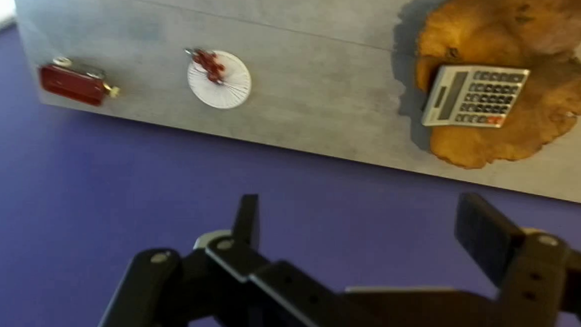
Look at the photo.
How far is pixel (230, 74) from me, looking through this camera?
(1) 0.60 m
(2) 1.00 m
(1) 0.60 m
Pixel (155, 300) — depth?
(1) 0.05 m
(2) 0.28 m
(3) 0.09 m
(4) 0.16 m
(3) 0.09 m
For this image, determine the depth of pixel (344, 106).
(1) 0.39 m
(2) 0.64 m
(2) 0.64 m
